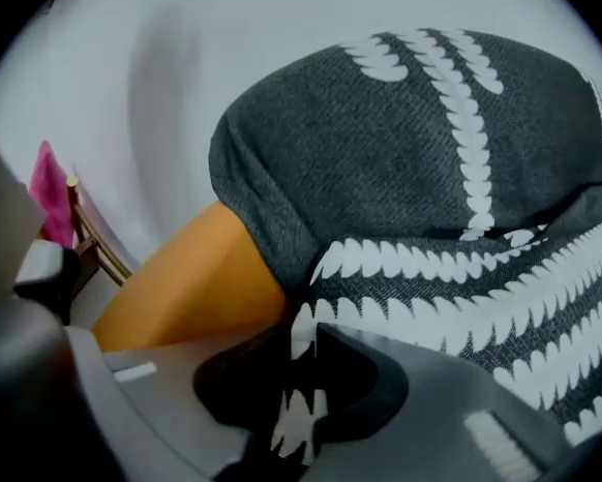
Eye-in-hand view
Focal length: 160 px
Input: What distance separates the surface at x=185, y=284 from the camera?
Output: Looks like 82 mm.
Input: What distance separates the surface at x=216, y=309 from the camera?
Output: Looks like 90 mm.
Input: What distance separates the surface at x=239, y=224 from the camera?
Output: Looks like 133 mm.
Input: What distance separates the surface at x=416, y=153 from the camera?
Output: Looks like 115 mm.
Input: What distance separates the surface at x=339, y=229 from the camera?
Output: Looks like 164 mm.
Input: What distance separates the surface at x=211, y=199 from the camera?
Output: Looks like 309 mm.
